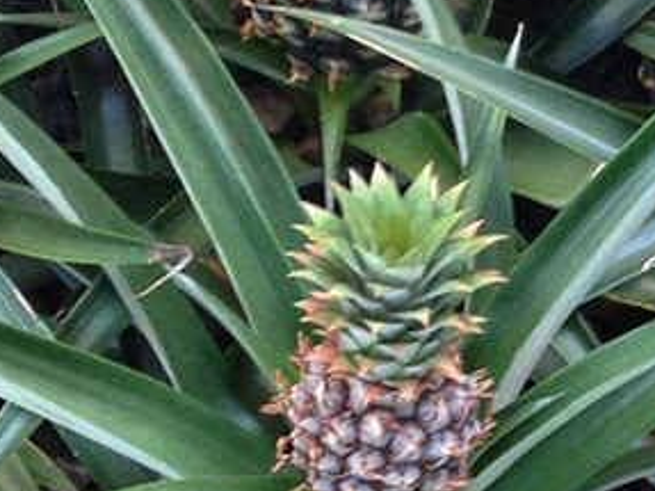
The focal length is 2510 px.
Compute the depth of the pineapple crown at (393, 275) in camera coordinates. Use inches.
46.3 in
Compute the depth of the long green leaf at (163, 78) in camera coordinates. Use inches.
54.2 in
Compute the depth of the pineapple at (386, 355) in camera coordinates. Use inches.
47.5 in
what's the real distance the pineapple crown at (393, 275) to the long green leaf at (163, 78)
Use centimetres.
26.2 cm
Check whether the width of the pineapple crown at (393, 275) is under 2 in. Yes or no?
no
